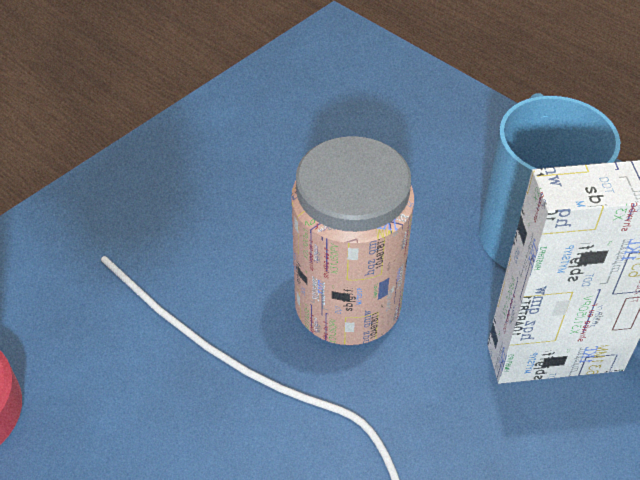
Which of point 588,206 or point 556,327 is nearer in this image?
point 588,206

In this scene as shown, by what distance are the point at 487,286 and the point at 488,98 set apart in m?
0.21

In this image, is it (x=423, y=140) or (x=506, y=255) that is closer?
(x=506, y=255)

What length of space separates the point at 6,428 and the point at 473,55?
57.69 inches

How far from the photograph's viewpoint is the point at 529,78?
182.6 centimetres

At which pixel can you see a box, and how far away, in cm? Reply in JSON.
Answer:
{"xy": [571, 276], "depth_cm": 54.6}

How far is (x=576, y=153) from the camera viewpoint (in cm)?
69.2

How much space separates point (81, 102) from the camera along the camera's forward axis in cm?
177.8

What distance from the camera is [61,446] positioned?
604 millimetres

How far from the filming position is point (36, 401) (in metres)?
0.63

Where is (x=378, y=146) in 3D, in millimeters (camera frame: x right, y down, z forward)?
(38, -60, 588)

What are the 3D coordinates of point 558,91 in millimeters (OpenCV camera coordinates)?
(473, -294, 1800)

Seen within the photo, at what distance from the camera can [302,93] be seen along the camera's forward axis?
0.83 meters

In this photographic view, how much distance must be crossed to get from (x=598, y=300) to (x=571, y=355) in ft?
0.21

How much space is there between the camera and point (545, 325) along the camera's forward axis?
58.4cm

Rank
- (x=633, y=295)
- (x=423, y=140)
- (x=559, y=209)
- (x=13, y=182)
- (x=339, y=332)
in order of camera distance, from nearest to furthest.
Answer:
(x=559, y=209) → (x=633, y=295) → (x=339, y=332) → (x=423, y=140) → (x=13, y=182)

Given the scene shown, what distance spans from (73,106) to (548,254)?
1412 millimetres

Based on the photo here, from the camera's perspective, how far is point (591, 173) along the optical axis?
20.26 inches
